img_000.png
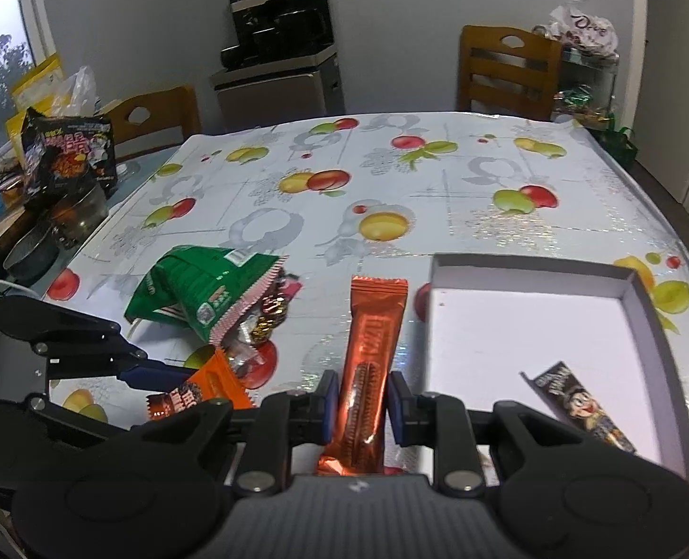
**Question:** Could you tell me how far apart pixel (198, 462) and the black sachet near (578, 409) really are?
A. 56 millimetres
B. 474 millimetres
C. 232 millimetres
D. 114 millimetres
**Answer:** C.

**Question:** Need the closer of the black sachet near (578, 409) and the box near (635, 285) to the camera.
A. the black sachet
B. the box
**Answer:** A.

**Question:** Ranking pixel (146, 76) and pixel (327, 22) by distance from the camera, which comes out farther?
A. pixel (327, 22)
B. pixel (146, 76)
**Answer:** B.

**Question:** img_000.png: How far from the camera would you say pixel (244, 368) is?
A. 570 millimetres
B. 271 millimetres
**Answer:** B.

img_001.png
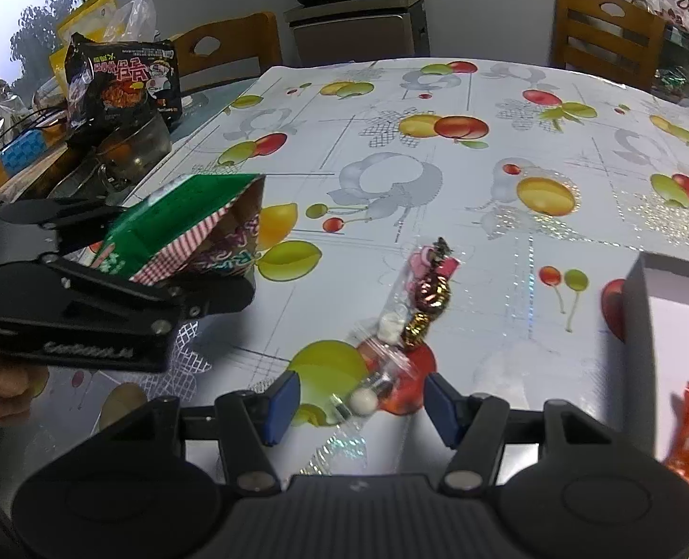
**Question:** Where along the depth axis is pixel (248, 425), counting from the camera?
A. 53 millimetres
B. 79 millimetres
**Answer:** B.

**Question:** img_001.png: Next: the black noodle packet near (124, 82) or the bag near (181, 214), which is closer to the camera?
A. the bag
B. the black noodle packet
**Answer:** A.

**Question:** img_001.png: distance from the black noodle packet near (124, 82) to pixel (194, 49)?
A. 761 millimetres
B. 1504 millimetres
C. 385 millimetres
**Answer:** C.

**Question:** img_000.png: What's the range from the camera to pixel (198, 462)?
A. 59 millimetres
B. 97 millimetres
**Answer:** A.

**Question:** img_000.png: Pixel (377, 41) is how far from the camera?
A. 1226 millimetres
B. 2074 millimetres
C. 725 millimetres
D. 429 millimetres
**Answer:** A.

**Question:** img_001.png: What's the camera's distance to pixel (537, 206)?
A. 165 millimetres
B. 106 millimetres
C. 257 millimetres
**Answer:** C.

